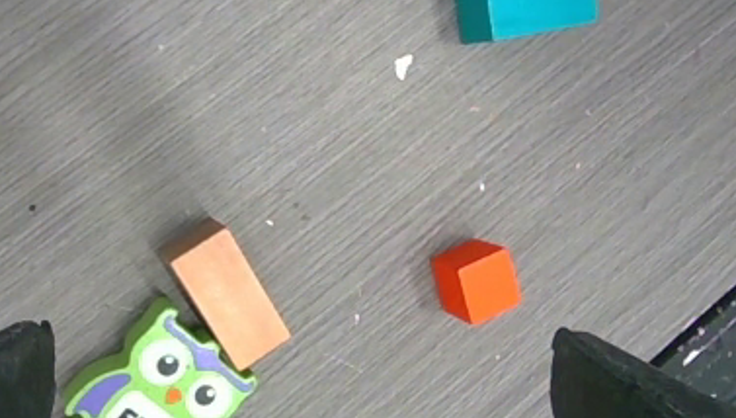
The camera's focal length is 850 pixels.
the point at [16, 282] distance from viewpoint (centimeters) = 29.7
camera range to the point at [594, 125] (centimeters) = 38.6
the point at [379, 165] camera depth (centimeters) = 34.7
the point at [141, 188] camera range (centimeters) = 31.0
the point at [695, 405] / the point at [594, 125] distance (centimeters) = 29.4
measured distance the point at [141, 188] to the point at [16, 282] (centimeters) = 5.6
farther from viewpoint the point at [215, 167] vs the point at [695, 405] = point at [215, 167]
